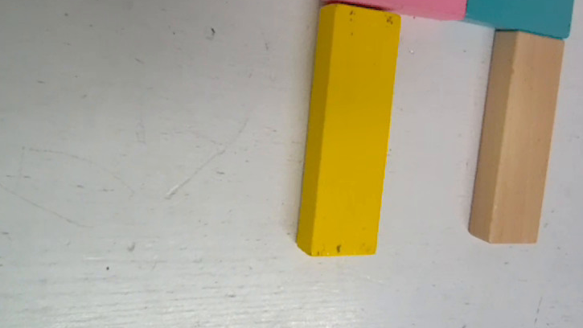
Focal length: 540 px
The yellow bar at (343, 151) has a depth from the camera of 20.4 centimetres.
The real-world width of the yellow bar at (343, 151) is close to 3.1 centimetres.
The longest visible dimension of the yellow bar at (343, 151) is 8.8 centimetres.
